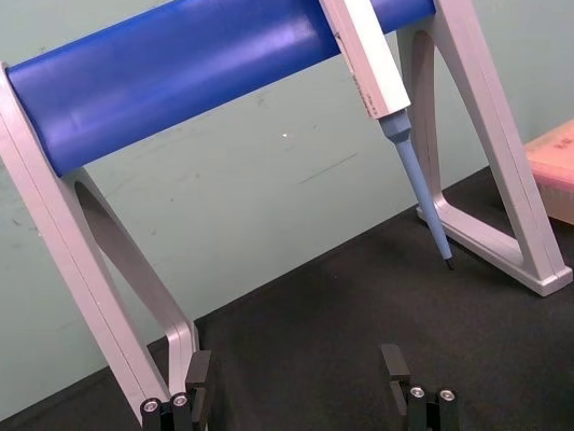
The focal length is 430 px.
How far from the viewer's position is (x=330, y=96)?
66.9 cm

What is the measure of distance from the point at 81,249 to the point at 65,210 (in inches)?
1.03

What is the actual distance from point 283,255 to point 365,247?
1.082ft

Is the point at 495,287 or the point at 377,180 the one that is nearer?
the point at 495,287

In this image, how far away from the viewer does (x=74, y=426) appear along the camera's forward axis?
352 millimetres

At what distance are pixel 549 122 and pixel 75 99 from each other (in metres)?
0.85

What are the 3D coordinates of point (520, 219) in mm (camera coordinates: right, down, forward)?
(147, 2, 270)

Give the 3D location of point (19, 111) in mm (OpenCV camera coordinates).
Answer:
(-162, -63, 253)

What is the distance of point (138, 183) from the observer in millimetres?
646

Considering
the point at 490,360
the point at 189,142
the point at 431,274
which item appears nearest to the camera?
the point at 490,360

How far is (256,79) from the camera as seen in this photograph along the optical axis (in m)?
0.27

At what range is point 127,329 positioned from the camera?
270mm

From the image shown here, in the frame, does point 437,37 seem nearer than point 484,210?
Yes

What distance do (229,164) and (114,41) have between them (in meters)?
0.41

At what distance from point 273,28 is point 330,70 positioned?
41.1 cm

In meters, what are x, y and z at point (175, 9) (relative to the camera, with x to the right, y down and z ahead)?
(-0.069, -0.128, 0.258)

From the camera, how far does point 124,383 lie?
0.910ft

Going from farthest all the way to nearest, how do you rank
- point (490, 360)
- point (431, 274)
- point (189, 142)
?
point (189, 142) > point (431, 274) > point (490, 360)

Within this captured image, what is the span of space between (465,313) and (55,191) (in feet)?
0.92

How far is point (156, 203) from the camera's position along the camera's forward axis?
0.66 metres

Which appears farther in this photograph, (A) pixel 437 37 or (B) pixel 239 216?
(B) pixel 239 216

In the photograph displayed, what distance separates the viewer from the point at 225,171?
67.0cm

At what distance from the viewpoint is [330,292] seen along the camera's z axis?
381 millimetres
